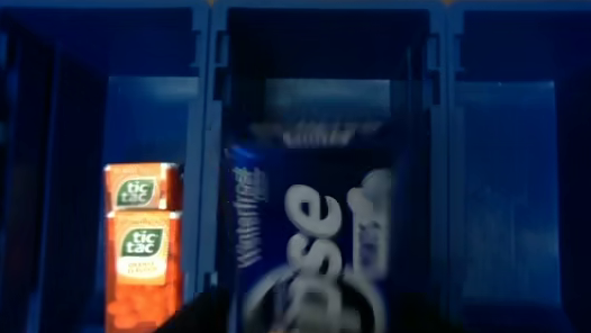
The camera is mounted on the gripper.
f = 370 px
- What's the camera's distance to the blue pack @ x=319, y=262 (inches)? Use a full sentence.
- The camera sees the blue pack @ x=319, y=262 at a depth of 3.4 inches.
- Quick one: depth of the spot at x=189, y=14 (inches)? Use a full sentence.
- The spot at x=189, y=14 appears at a camera distance of 6.4 inches.
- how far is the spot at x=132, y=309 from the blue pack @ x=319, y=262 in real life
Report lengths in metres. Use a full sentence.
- The spot at x=132, y=309 lies at a distance from the blue pack @ x=319, y=262 of about 0.139 metres.
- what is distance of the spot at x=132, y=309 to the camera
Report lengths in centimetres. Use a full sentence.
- Looking through the camera, the spot at x=132, y=309 is about 18.4 centimetres away.
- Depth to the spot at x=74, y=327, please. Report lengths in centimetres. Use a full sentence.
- The depth of the spot at x=74, y=327 is 19.7 centimetres.
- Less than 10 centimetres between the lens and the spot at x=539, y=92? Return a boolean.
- False
